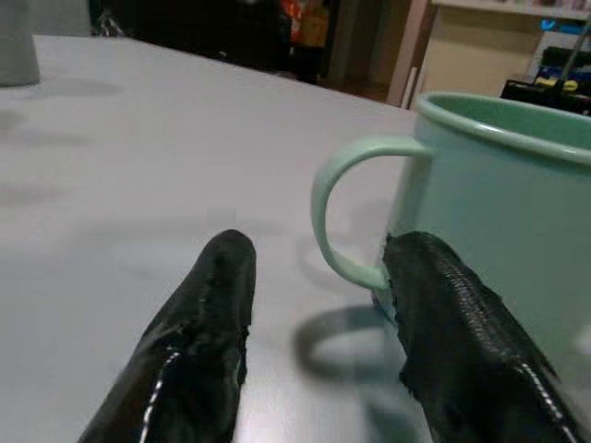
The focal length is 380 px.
**Question:** What's the camera depth reading for pixel x=16, y=233? Measure in cm.
**Answer:** about 15.2 cm

**Question:** Need to know if pixel x=42, y=409 is further from the camera than pixel x=371, y=362.
**Answer:** nope

**Question:** Is pixel x=427, y=126 less than 8.4 cm away from where the picture was taken?
**Answer:** nope

**Question:** Check whether the distance from the camera to pixel x=232, y=406 is below 20 cm.
**Answer:** yep

**Question:** What is the direct line distance between pixel x=427, y=126 and pixel x=223, y=240? Measure in cm.
**Answer:** about 7.3 cm

**Question:** What distance is there between pixel x=371, y=362 and pixel x=571, y=117? Measure in cm.
**Answer:** about 12.7 cm

